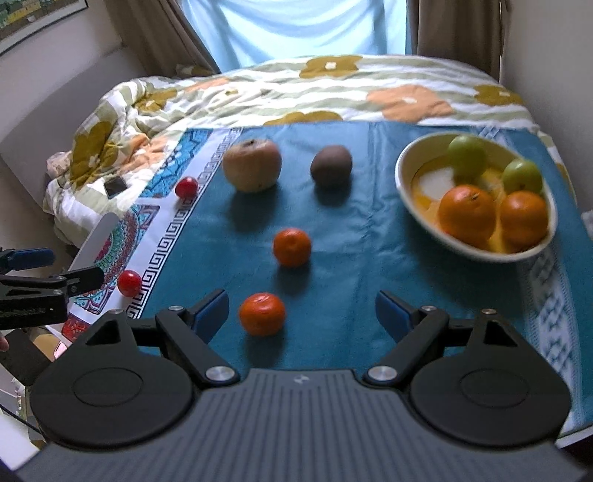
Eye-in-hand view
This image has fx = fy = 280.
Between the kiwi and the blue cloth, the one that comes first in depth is the blue cloth.
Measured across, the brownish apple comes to 70 millimeters.
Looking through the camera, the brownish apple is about 304 millimeters away.
